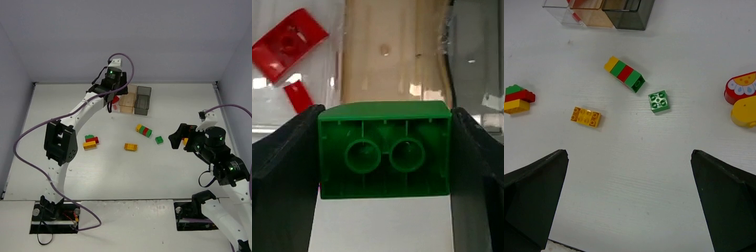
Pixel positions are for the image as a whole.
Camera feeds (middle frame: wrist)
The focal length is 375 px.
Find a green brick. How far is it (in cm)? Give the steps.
Location: (385, 151)
Endpoints: (384, 102), (386, 197)
Apparent size = sqrt((386 - 384)^2 + (197 - 102)^2) = 95 px
Real size ≈ 3.2 cm
Depth = focal length * real size / apparent size = 375 * 3.2 / 95 = 12.6 cm
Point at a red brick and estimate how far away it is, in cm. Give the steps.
Location: (286, 43)
Endpoints: (259, 69), (314, 18)
Apparent size = sqrt((314 - 259)^2 + (69 - 18)^2) = 75 px
Real size ≈ 6.0 cm
Depth = focal length * real size / apparent size = 375 * 6.0 / 75 = 30.0 cm
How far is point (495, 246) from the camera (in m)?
0.062
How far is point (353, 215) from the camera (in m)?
0.309
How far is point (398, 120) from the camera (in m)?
0.121
